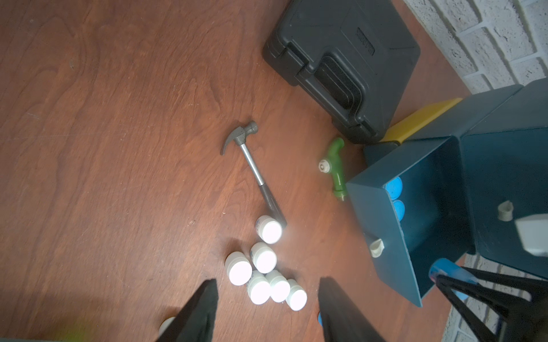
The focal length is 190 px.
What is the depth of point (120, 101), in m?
0.24
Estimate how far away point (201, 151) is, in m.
0.28
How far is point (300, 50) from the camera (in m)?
0.25
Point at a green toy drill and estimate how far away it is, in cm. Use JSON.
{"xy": [336, 169], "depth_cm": 34.1}
